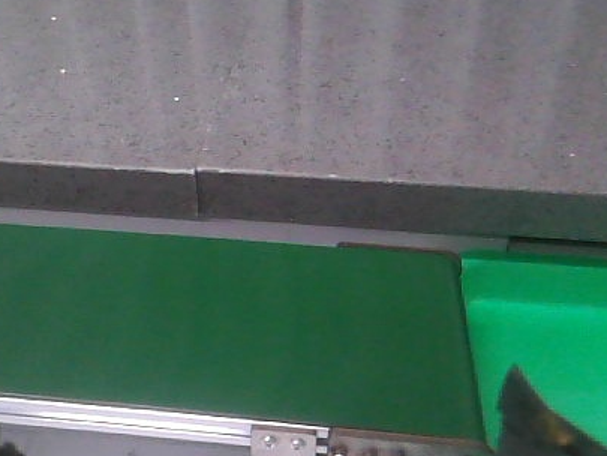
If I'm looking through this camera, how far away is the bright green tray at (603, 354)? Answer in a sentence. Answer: From the lens, the bright green tray at (603, 354) is about 0.519 meters away.
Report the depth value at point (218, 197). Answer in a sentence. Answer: Point (218, 197) sits 0.532 meters from the camera.
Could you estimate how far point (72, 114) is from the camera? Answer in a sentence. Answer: The photo places point (72, 114) at a depth of 0.585 meters.
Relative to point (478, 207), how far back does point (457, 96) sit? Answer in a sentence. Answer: In this image, point (457, 96) is behind point (478, 207) by roughly 0.108 meters.
